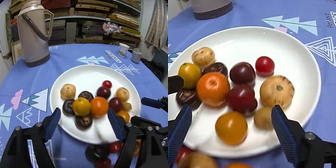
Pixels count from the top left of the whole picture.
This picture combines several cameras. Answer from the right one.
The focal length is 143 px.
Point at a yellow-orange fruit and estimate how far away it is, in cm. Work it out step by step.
Position in the image: (189, 75)
Endpoints: (189, 62), (189, 89)
Size in the image = 89 − 62 = 27 px
Actual size ≈ 3.9 cm
Distance from the camera = focal length × actual size / size in the image = 143 × 3.9 / 27 = 20.7 cm
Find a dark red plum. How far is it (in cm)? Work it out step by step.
Position in the image: (242, 98)
Endpoints: (237, 85), (245, 114)
Size in the image = √((245 − 237)² + (114 − 85)²) = 30 px
Actual size ≈ 3.8 cm
Distance from the camera = focal length × actual size / size in the image = 143 × 3.8 / 30 = 18.1 cm
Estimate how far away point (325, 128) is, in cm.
15.1
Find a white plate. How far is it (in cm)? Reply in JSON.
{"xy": [279, 39], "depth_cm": 26.2}
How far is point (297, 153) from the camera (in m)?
0.065
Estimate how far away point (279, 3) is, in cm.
46.6
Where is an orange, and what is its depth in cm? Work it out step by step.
Position in the image: (212, 89)
Endpoints: (207, 106), (218, 72)
Size in the image = √((218 − 207)² + (106 − 72)²) = 36 px
Actual size ≈ 5.0 cm
Distance from the camera = focal length × actual size / size in the image = 143 × 5.0 / 36 = 19.9 cm
